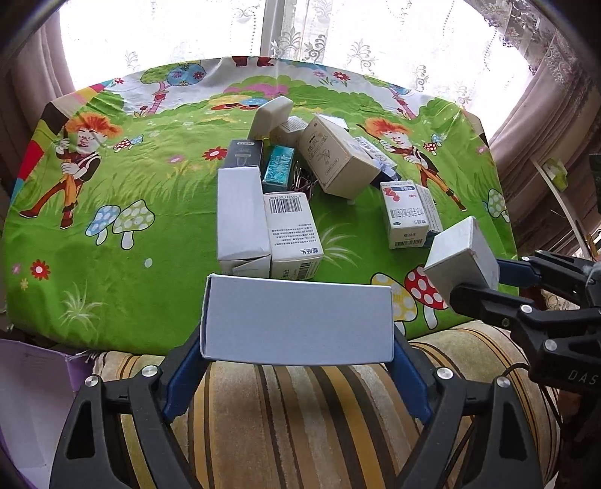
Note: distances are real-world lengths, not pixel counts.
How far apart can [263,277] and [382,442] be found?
0.440 ft

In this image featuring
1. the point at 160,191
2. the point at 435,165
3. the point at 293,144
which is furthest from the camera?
the point at 435,165

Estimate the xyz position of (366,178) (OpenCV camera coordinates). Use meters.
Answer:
(0.077, -0.089, 0.235)

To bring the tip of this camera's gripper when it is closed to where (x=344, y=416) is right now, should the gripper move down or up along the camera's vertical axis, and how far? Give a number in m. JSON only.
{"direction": "down", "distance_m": 0.055}

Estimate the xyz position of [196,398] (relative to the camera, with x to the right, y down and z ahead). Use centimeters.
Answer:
(-5.9, 8.2, 11.1)

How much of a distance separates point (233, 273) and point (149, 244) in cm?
12.4

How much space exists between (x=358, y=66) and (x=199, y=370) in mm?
739

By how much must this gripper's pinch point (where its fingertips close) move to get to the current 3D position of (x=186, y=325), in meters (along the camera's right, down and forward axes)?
(-0.091, 0.020, 0.043)

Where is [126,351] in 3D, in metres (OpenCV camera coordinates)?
(-0.150, 0.081, 0.152)

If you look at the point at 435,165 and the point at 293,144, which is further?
the point at 435,165

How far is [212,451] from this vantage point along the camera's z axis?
0.271 ft

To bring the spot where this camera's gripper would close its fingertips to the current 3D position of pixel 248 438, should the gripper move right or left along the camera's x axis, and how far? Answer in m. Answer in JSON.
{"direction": "left", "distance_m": 0.025}

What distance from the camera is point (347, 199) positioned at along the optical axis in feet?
0.87

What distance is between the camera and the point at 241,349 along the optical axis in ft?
0.28

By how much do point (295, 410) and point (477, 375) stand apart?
0.14 metres

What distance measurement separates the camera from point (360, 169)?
22.0 centimetres

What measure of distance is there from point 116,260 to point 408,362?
0.26 metres

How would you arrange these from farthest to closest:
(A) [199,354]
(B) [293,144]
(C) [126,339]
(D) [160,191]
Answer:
(B) [293,144], (D) [160,191], (C) [126,339], (A) [199,354]

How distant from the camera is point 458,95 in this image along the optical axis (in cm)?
51.4

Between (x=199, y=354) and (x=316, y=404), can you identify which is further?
(x=316, y=404)

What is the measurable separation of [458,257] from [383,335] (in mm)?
62

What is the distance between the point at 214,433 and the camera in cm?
9.2

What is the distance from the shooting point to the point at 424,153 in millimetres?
377

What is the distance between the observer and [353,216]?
0.26 m

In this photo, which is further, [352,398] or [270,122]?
[270,122]

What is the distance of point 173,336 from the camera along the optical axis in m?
0.17

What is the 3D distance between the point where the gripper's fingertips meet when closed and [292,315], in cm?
4.2
